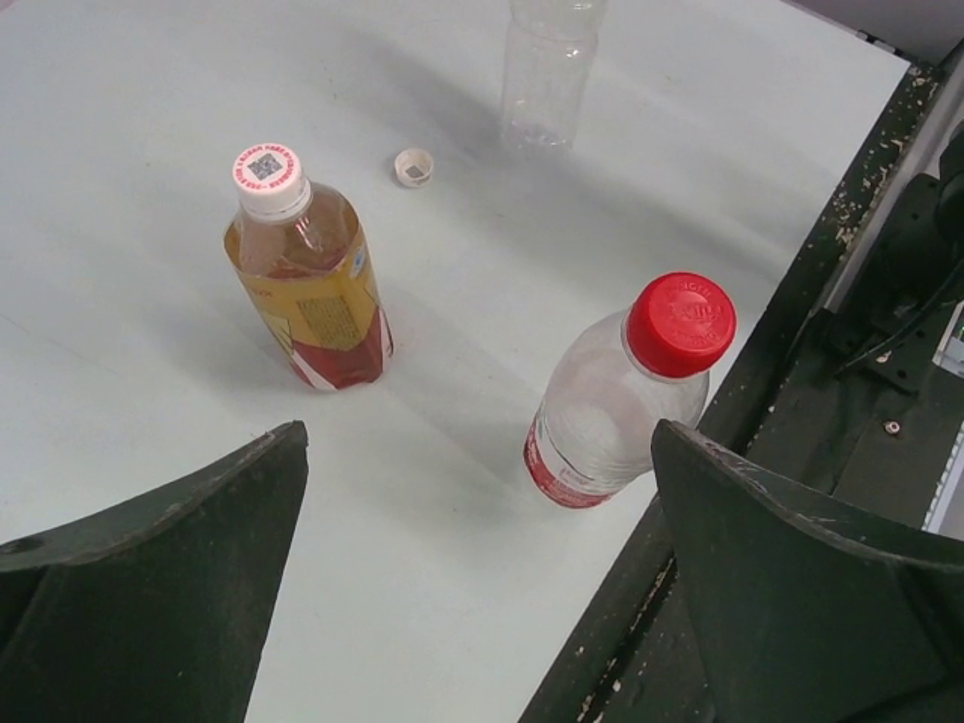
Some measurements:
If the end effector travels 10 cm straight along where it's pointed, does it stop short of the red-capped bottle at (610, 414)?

no

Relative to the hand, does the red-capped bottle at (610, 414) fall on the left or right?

Pretty sure it's right.

